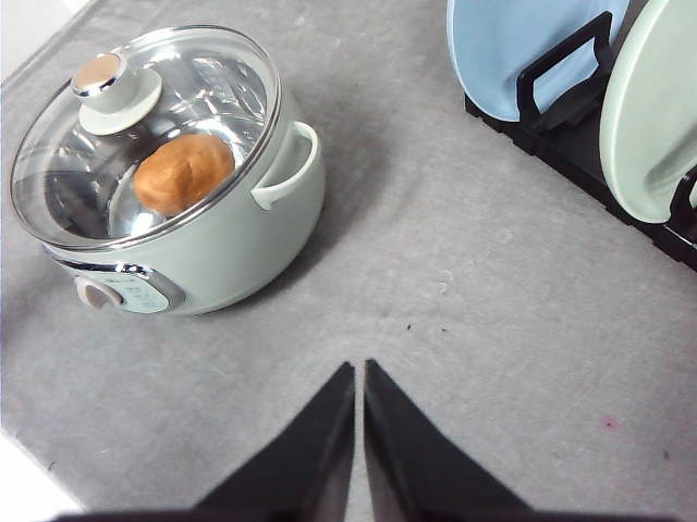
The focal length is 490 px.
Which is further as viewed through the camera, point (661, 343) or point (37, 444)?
point (37, 444)

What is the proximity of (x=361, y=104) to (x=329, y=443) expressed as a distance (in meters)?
0.525

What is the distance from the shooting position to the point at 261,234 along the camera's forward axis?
15.73 inches

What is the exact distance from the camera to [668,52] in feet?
1.058

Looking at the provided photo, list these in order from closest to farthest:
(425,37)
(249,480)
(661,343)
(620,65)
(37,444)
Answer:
(249,480), (620,65), (661,343), (37,444), (425,37)

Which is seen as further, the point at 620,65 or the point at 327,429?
the point at 620,65

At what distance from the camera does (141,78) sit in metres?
0.380

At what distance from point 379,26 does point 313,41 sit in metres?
0.088

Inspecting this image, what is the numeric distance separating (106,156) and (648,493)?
0.540 m

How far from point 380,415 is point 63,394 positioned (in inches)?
18.61

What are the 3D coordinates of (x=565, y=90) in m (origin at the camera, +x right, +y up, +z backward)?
(0.200, 0.163, -0.477)

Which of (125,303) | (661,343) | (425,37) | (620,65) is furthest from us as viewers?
(425,37)

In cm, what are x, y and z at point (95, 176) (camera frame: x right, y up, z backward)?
(-26.0, 8.2, -49.0)

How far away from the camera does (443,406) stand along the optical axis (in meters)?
0.376

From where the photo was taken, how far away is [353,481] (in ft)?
1.188

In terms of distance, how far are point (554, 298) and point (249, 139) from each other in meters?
0.330

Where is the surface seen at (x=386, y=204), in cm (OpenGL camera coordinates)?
(2.8, 5.4, -48.6)

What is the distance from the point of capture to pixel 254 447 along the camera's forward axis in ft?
1.298

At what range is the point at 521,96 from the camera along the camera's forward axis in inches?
17.32

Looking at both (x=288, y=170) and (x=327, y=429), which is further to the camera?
(x=288, y=170)

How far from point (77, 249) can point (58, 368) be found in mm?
181

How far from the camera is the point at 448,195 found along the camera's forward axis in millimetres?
475

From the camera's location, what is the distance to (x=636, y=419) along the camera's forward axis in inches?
13.56
